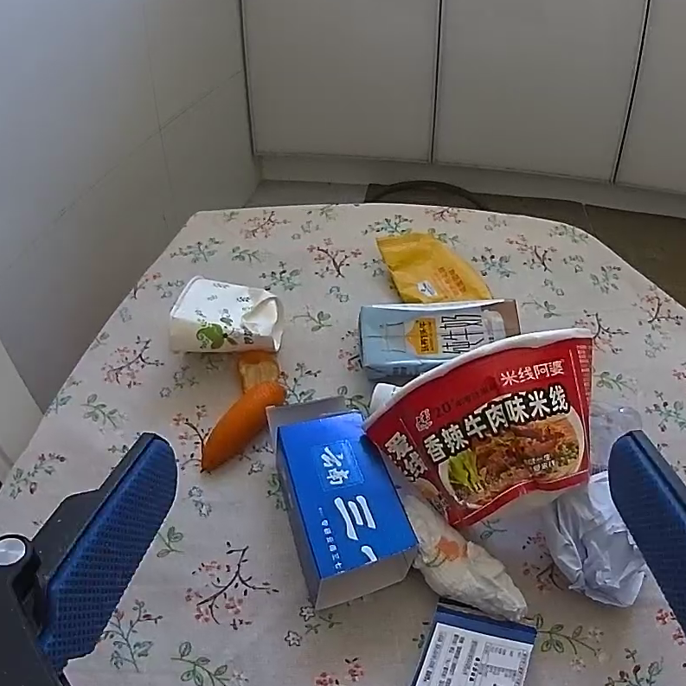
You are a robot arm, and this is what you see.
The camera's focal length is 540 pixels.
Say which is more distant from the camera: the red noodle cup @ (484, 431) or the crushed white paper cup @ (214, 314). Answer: crushed white paper cup
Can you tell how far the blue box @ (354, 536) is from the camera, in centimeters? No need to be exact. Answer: 26
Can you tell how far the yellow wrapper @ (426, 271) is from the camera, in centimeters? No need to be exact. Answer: 48
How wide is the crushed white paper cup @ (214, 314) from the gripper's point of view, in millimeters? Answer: 89
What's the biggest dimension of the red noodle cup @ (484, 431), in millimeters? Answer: 121
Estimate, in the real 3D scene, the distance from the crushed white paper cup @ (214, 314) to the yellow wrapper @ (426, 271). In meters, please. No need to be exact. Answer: 0.19
